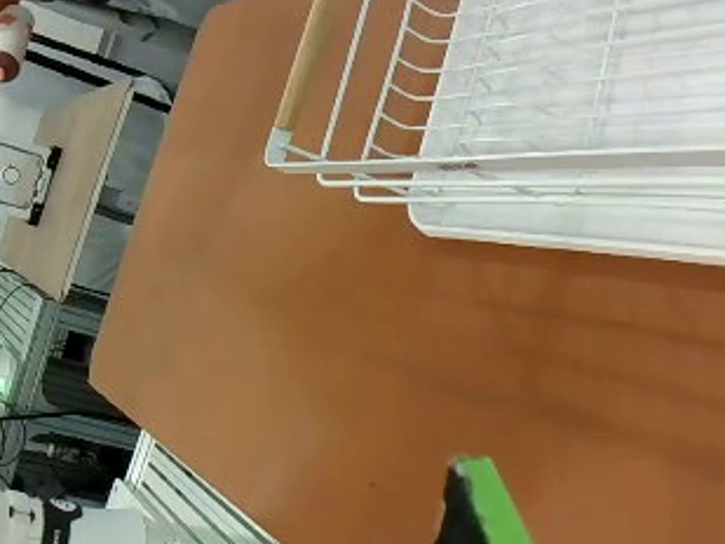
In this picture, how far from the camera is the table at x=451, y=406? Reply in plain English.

Measured from the camera, the table at x=451, y=406 is 0.569 metres away.

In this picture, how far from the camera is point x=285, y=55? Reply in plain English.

Measured from the camera, point x=285, y=55 is 0.964 metres away.

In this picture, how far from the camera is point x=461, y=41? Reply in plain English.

Measured from the camera, point x=461, y=41 is 0.657 metres away.

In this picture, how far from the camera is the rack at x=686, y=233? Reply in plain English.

Measured from the camera, the rack at x=686, y=233 is 0.454 metres away.

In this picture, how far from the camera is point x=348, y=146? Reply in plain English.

Measured from the camera, point x=348, y=146 is 0.789 metres away.

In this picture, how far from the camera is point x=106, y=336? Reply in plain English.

Measured from the camera, point x=106, y=336 is 1.169 metres away.

